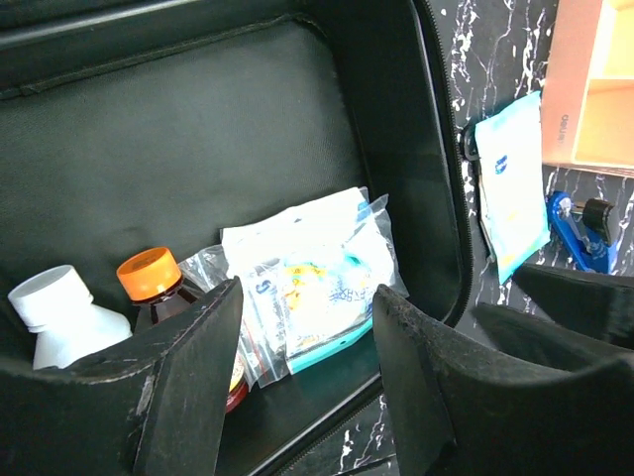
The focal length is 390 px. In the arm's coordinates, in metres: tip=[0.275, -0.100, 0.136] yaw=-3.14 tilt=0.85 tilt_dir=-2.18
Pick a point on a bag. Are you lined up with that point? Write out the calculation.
Bag: pixel (163, 123)
Where the gripper would land if it went straight down: (217, 242)
Error right in the image ≈ -0.024 m
Error up in the image ≈ 0.069 m
Image right, in the arm's axes = (cos(yaw), sin(yaw)) = (cos(-3.14), sin(-3.14)) = (-1.000, -0.002)
Image up, in the arm's axes = (-sin(yaw), cos(yaw)) = (0.002, -1.000)
Move = error right × image right + error up × image up = -0.024 × (-1.000, -0.002) + 0.069 × (0.002, -1.000) = (0.024, -0.069) m
New position = tip + move = (0.275, -0.100) + (0.024, -0.069) = (0.299, -0.169) m
Length of the move = √(0.024² + (-0.069)²) = 0.073 m
Lined up (within 0.02 m)? 0.073 ≥ 0.02, so no
